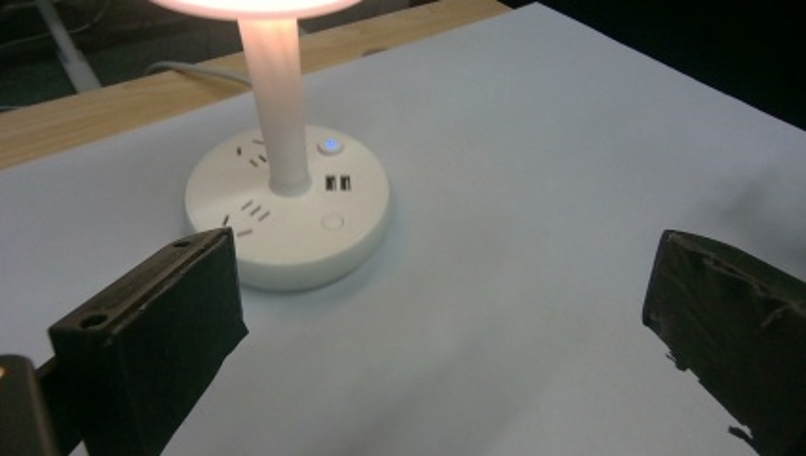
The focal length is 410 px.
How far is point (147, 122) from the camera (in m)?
0.333
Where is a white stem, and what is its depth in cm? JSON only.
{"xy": [270, 37], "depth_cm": 16.3}
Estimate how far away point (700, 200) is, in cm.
31.8
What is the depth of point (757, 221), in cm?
30.9
